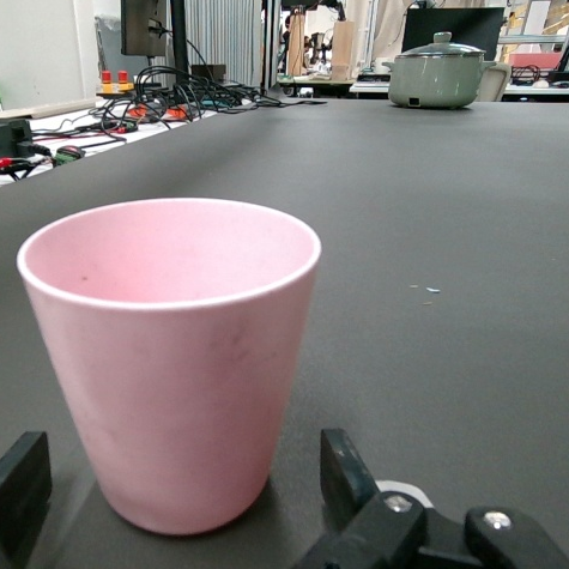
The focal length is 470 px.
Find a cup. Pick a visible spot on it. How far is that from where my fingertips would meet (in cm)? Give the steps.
Where the fingertips would meet: at (188, 462), depth ≈ 16.4 cm
Cup: at (204, 370), depth ≈ 9.7 cm
Ahead = object depth − fingertip depth = 9.7 − 16.4 = -6.7 cm
Right of the fingertips ≈ 0.8 cm
Down from the fingertips ≈ -4.5 cm
Total distance = √(ahead² + right² + down²) = √((-6.7)² + 0.8² + (-4.5)²) = 8.1 cm
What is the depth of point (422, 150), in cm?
69.9
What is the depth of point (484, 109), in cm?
129.3
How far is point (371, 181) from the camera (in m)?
0.518
